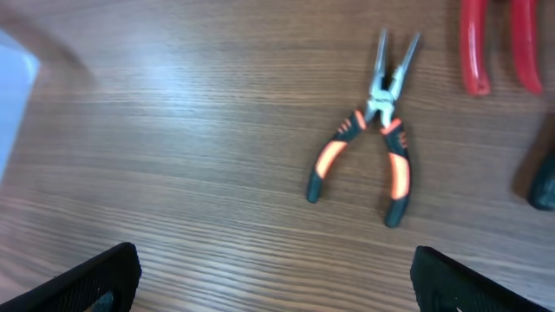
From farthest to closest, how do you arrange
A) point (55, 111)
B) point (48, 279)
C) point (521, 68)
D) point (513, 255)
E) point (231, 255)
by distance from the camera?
point (48, 279)
point (55, 111)
point (231, 255)
point (513, 255)
point (521, 68)

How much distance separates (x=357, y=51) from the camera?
0.25 m

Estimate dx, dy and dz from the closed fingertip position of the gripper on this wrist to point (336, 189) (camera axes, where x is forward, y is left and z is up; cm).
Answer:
(16.4, -5.7, 0.3)

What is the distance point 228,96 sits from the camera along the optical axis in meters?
0.28

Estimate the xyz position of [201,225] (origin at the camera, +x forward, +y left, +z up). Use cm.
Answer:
(30.2, 7.9, -7.6)

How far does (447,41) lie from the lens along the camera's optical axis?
0.23m

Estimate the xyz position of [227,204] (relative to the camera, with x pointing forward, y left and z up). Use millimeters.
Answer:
(291, 49, -51)

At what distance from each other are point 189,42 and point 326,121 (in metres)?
0.17

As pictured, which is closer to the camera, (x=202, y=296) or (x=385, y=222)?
(x=385, y=222)

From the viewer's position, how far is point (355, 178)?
9.99 inches

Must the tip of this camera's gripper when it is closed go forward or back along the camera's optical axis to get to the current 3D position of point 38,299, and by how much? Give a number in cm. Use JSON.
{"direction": "back", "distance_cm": 3.6}

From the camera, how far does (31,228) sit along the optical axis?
1.240 feet

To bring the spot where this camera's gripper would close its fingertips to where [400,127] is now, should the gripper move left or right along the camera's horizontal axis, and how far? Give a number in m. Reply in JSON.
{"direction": "right", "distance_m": 0.101}

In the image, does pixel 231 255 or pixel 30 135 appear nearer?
pixel 231 255

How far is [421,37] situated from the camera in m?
0.23

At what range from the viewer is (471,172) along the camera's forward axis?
227mm

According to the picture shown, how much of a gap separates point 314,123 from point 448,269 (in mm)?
195

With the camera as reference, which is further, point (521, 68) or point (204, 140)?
point (204, 140)

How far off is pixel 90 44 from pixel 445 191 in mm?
405

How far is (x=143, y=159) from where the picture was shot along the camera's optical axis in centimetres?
31.7

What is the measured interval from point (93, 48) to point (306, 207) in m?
0.31

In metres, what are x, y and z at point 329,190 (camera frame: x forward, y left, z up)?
(0.261, -0.050, -0.033)

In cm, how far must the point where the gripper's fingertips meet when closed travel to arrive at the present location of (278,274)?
20.5

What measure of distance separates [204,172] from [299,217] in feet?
0.36

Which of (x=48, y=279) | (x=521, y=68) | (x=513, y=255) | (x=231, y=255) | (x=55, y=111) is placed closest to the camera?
(x=521, y=68)

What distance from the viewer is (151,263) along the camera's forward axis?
32.5 centimetres

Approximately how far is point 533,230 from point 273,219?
0.21 m
